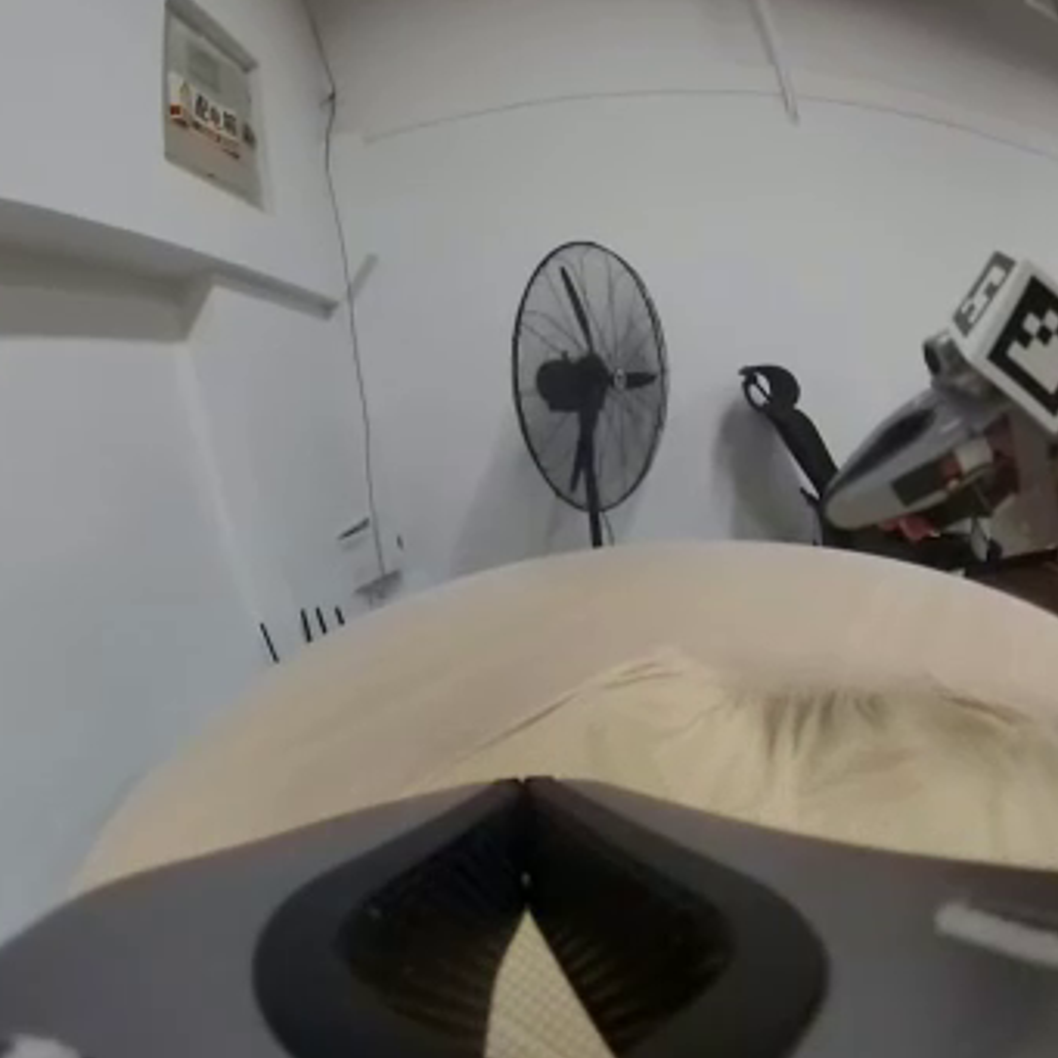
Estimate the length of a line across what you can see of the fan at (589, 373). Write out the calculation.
Real size: about 79.2 cm
Edges: (589, 243), (589, 513)
Size in pixels = 513 - 243 = 270 px
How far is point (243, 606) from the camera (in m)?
1.102
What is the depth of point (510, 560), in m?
1.824
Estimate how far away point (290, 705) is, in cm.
47.6
